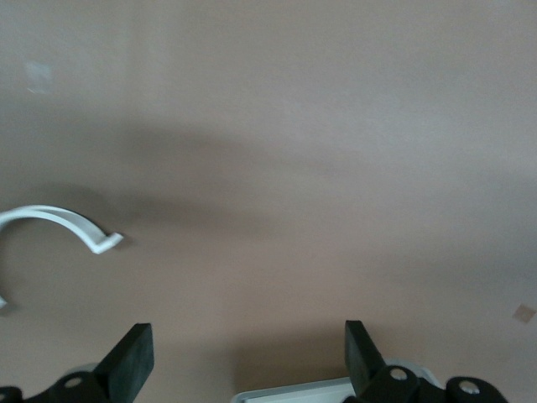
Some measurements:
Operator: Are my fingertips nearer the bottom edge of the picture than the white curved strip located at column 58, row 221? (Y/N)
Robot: Y
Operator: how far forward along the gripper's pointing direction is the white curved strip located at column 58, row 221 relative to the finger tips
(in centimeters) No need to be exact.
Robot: 20 centimeters
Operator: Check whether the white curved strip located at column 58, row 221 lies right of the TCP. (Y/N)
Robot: N
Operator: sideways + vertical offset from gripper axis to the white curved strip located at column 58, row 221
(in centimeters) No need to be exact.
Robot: 23 centimeters left / 3 centimeters up
